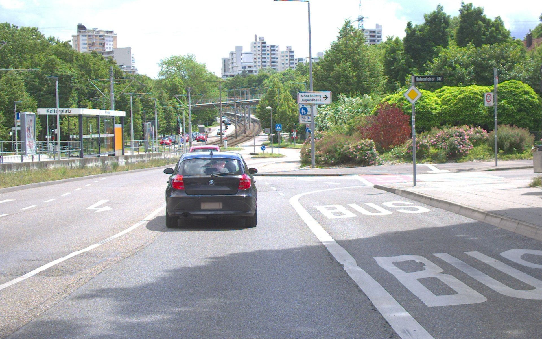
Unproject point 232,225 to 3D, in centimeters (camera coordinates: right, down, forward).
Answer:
(-71, 113, 1864)

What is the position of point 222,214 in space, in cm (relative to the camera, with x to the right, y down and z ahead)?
(-82, 84, 1697)

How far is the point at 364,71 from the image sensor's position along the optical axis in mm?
71675

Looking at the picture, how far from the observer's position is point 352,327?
331 inches

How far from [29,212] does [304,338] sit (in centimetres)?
1489

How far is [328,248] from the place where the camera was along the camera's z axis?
14.5 m

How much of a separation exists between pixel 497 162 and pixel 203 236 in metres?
28.2

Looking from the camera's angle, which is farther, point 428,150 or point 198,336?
point 428,150

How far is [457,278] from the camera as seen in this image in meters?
10.9

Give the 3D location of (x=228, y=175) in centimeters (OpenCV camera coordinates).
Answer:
(-71, 16, 1709)

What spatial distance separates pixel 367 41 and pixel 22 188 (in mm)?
45516

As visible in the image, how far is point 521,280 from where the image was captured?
10509mm

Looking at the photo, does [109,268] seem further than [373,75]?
No

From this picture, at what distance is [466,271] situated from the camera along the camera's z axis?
37.3 ft

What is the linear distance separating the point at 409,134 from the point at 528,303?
39709 millimetres

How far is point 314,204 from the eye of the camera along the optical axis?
2400 cm

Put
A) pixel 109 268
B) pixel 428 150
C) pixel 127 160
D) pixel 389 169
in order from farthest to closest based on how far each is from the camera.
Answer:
pixel 127 160 → pixel 428 150 → pixel 389 169 → pixel 109 268

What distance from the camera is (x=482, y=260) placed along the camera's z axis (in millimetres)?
12179

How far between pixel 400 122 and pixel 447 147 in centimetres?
311

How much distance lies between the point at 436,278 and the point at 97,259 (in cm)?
459

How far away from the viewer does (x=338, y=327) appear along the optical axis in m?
8.31

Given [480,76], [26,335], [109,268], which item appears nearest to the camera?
[26,335]

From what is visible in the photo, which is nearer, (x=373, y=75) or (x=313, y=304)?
(x=313, y=304)
